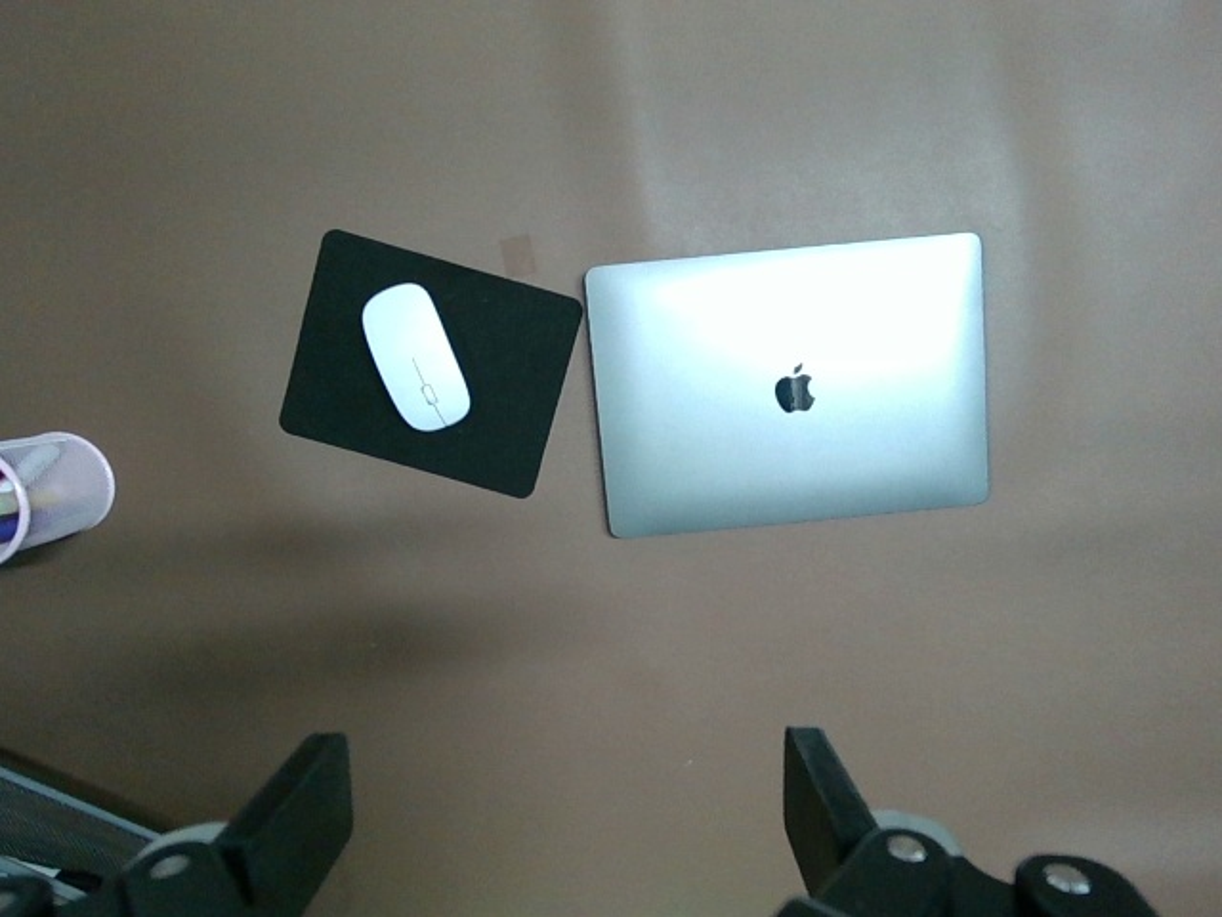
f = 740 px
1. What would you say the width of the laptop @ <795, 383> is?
20.8 cm
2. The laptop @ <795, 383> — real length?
30.2 cm
